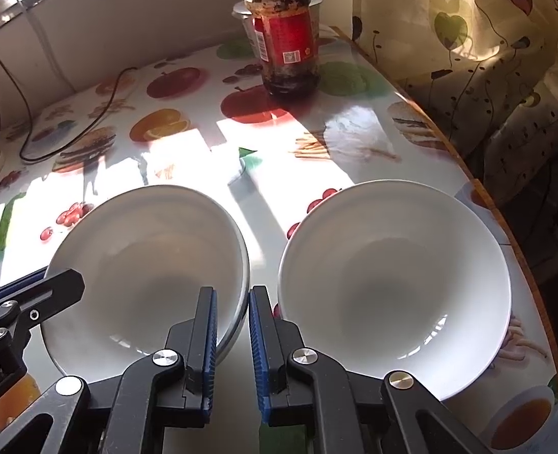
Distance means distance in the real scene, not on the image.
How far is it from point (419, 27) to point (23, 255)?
0.55m

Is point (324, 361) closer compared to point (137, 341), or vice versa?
point (324, 361)

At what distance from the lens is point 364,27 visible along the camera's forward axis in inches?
15.46

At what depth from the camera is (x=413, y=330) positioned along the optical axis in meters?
0.15

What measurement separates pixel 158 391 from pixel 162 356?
12mm

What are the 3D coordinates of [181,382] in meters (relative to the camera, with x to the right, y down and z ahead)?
(-0.024, 0.041, 0.072)

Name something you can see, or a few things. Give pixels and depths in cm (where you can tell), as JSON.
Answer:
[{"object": "red-lidded jar", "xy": [285, 33], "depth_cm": 26.1}, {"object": "curtain", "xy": [482, 23]}]

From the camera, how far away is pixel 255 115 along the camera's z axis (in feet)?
1.02

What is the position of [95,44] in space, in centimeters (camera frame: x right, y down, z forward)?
(-30.8, -32.2, 40.6)

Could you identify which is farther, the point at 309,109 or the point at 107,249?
the point at 309,109

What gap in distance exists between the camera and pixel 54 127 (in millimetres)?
389

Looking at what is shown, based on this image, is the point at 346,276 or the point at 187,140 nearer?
the point at 346,276

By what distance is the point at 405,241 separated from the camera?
6.23 inches

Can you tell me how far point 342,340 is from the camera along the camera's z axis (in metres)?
0.16

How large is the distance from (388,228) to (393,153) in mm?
122

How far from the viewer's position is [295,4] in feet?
0.78

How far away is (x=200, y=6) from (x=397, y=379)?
54.7 cm

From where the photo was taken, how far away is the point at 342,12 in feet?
1.49
